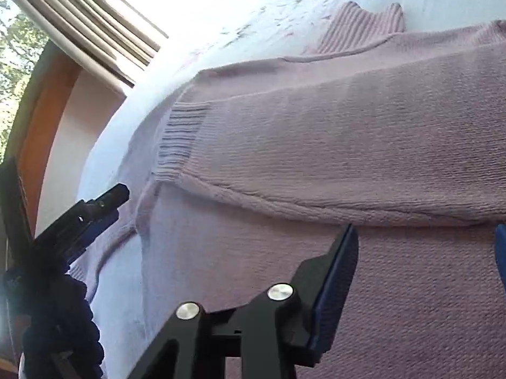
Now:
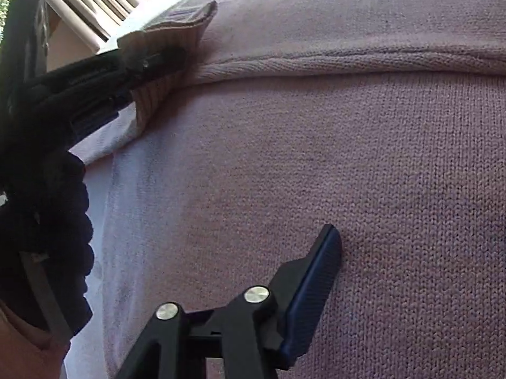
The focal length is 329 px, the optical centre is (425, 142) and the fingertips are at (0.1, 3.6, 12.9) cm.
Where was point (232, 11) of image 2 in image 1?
[221, 120]
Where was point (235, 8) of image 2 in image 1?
[224, 116]
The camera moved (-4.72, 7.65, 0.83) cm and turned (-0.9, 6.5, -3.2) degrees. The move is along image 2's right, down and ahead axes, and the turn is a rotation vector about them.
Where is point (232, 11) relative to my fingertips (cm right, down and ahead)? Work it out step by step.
Match in image 1: (221, 120)
Lens distortion: too large to triangulate
Estimated depth ≈ 22.6 cm
Right of the camera ≈ -16.3 cm
Down from the camera ≈ -11.0 cm
Offset = (right, down, depth) - fingertips = (-16.3, -11.0, 22.6) - (0.1, 3.6, 12.9) = (-16.4, -14.6, 9.7) cm
Would the fingertips close on that exact spot? no
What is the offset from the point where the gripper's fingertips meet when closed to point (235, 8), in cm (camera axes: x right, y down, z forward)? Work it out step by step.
Match in image 1: (224, 116)
Lens distortion: too large to triangulate
Estimated depth ≈ 22.7 cm
Right of the camera ≈ -16.0 cm
Down from the camera ≈ -11.3 cm
Offset = (right, down, depth) - fingertips = (-16.0, -11.3, 22.7) - (0.1, 3.6, 12.9) = (-16.1, -14.9, 9.8) cm
Would the fingertips close on that exact spot? no
